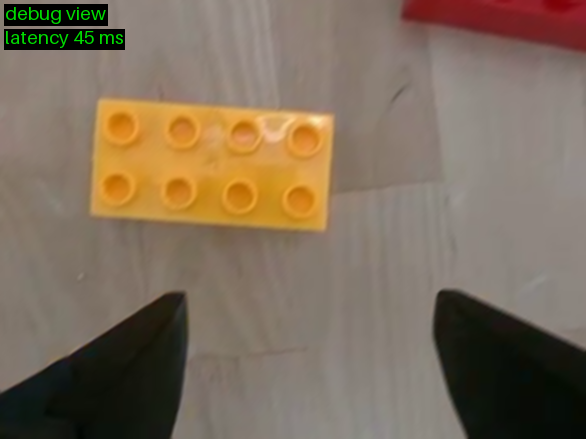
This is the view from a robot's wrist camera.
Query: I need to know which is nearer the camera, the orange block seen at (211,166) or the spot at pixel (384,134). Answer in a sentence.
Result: The orange block seen at (211,166) is closer to the camera.
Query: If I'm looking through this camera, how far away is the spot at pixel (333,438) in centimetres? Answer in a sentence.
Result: It's about 16.3 cm away.
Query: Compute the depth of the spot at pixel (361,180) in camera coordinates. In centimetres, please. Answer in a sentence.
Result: Its depth is about 16.3 cm.
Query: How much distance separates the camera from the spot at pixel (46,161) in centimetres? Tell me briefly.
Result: Maybe 15.3 cm.
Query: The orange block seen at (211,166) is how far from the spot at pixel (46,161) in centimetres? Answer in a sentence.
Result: It comes to 5.4 cm.
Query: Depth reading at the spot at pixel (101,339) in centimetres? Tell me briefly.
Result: About 8.0 cm from the camera.
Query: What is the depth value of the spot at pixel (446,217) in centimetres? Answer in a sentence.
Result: The depth is 16.6 cm.
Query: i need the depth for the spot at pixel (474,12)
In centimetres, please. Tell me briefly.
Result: Depth: 15.5 cm.
